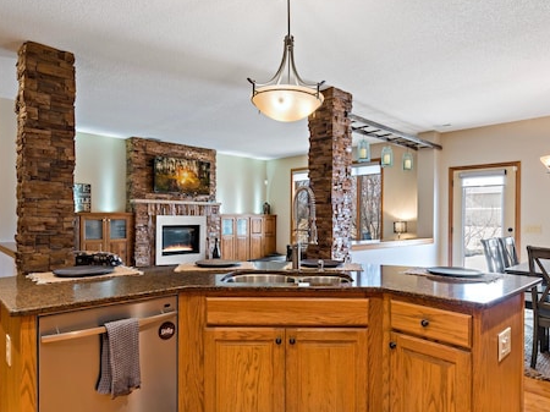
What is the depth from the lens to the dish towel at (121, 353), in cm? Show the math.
Edge pixels: (120, 319), (119, 396)
True size across the line of sight ~ 34.0 cm
Size in the image = sqrt((120 - 119)**2 + (396 - 319)**2) = 77 px
Focal length ~ 390 px
Distance = focal length * true size / size in the image = 390 * 34.0 / 77 = 172.2 cm
